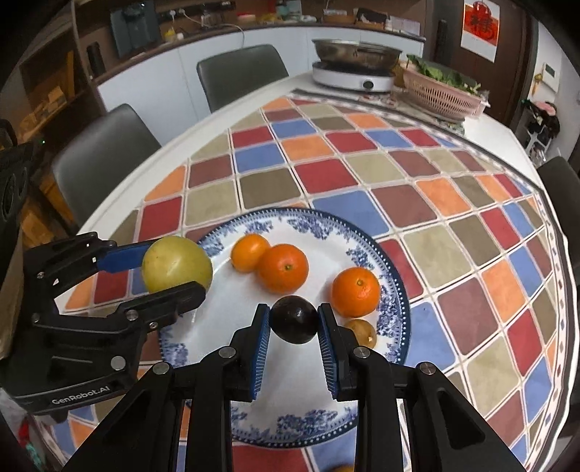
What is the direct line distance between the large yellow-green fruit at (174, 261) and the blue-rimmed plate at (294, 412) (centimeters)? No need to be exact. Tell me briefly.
Looks like 13 centimeters.
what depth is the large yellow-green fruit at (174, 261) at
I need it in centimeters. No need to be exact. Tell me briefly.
12 centimeters.
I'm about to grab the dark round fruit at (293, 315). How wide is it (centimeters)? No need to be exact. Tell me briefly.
Looks like 3 centimeters.
